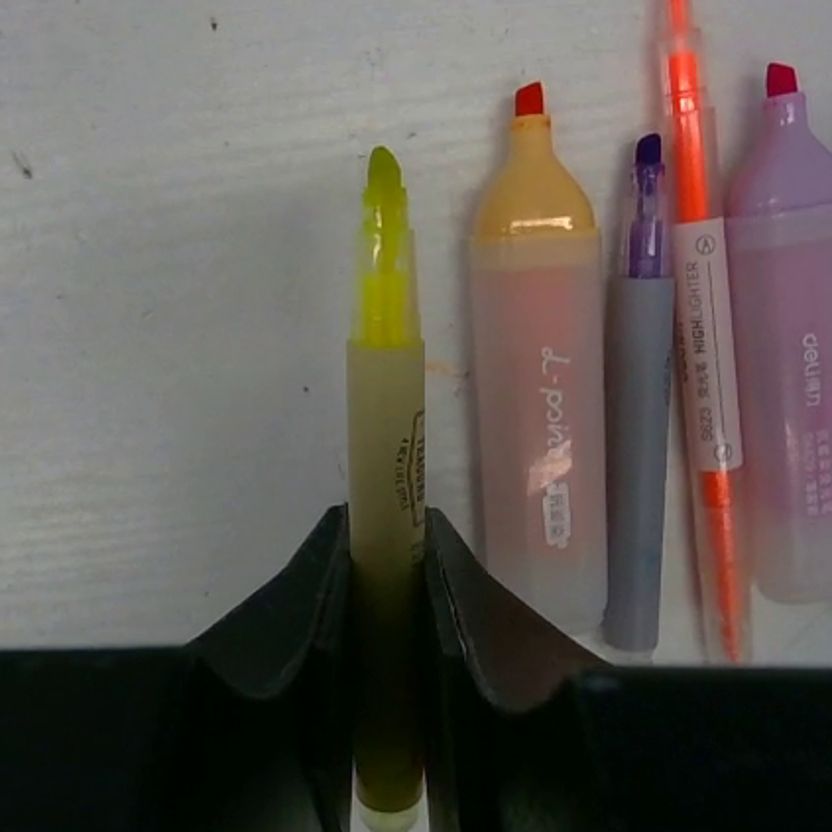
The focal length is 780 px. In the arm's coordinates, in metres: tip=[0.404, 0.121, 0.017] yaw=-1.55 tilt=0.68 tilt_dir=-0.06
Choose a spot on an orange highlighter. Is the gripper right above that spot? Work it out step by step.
Orange highlighter: pixel (703, 301)
Spot straight below the gripper: (386, 490)
Error right in the picture ≈ 0.059 m
Error up in the picture ≈ 0.036 m
Picture right, in the arm's axes = (cos(yaw), sin(yaw)) = (cos(-1.55), sin(-1.55)) = (0.021, -1.000)
Picture up, in the arm's axes = (-sin(yaw), cos(yaw)) = (1.000, 0.021)
Move = error right × picture right + error up × picture up = 0.059 × (0.021, -1.000) + 0.036 × (1.000, 0.021) = (0.037, -0.058) m
New position = tip + move = (0.404, 0.121) + (0.037, -0.058) = (0.441, 0.063) m
Length of the move = √(0.037² + (-0.058)²) = 0.069 m
Lined up (within 0.02 m)? 0.069 ≥ 0.02, so no
